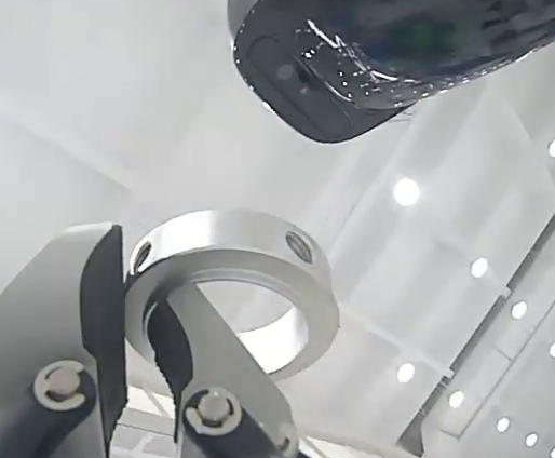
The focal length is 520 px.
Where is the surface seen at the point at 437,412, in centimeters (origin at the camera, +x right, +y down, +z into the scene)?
(260.7, 301.9, 912.3)

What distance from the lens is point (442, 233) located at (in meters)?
8.055

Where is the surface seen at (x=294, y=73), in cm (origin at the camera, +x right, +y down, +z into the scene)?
(1.0, -10.5, 37.5)

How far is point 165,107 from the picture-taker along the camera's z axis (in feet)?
17.946

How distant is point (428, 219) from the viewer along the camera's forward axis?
7.853 metres

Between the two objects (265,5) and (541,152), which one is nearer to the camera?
(265,5)

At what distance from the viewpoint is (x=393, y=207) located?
24.608 feet

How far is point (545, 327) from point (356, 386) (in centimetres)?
364.7

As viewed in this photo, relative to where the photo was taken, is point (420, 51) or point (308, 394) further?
point (308, 394)

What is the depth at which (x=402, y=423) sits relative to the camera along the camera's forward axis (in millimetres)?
8895

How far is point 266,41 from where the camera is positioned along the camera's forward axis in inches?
14.08

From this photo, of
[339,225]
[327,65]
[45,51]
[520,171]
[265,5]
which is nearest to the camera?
[265,5]

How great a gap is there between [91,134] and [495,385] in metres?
7.836

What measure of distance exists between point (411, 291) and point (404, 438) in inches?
106.22

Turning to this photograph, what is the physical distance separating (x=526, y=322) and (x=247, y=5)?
10078 mm

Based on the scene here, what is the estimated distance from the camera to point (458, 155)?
778.5 cm

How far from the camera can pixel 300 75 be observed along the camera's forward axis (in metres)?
0.377
